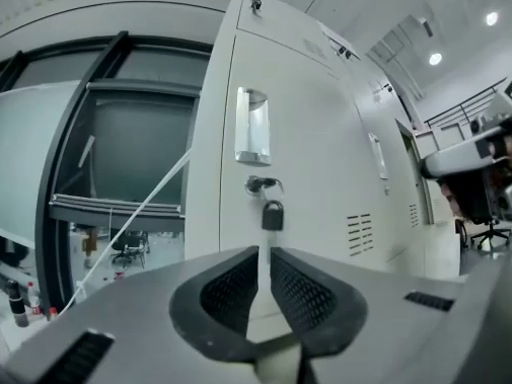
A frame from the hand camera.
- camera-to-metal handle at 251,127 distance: 17.7 centimeters
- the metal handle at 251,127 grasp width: 4.2 centimeters
